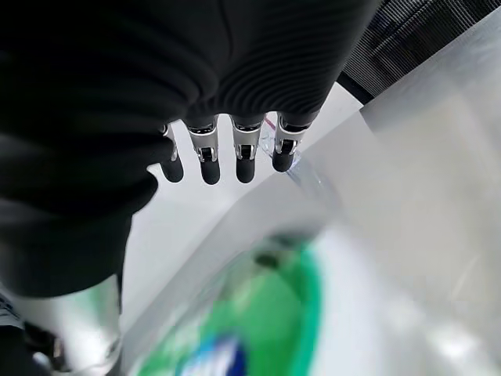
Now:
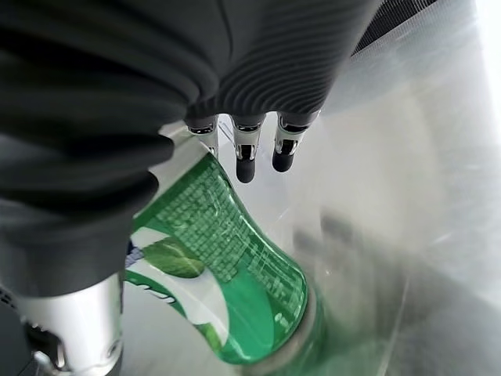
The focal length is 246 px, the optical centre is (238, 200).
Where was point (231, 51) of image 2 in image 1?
on the gripper
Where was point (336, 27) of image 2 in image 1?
on the gripper
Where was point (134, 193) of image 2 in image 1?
on the gripper
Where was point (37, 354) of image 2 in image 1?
on the gripper
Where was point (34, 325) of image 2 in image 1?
on the gripper
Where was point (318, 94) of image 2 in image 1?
on the gripper
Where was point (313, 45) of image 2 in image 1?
on the gripper
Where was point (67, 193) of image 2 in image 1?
on the gripper
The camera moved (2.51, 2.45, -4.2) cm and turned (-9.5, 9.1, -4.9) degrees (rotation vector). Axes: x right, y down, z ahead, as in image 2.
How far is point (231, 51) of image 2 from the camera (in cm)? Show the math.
In image 1: it moves with the camera, so can't triangulate
Depth ≈ 6.3 cm
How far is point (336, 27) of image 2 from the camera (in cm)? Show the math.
In image 1: it moves with the camera, so can't triangulate
Depth ≈ 6.0 cm
